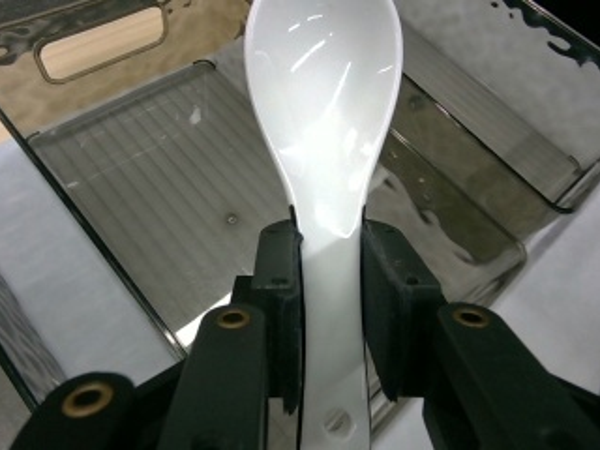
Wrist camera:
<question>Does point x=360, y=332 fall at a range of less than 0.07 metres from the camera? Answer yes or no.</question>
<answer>no</answer>
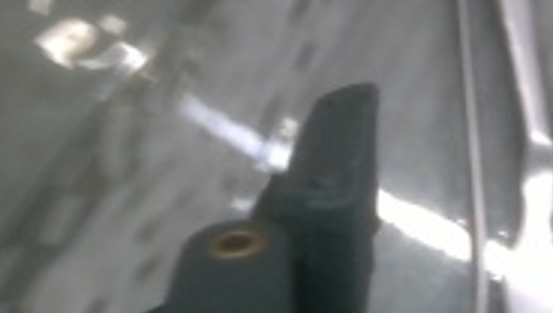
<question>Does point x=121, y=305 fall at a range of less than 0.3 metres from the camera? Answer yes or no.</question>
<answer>yes</answer>
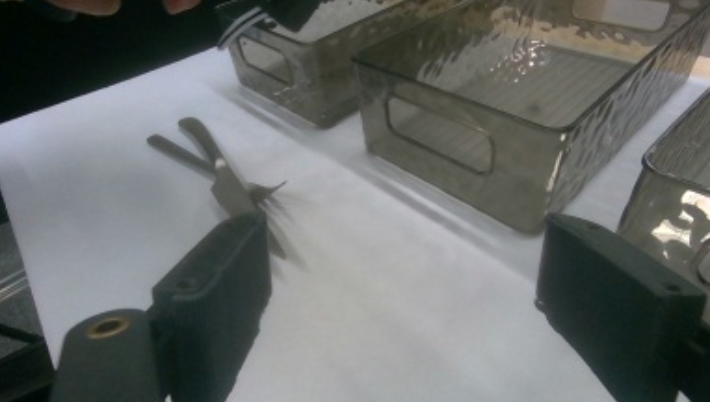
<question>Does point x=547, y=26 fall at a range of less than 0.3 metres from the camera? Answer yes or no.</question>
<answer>no</answer>
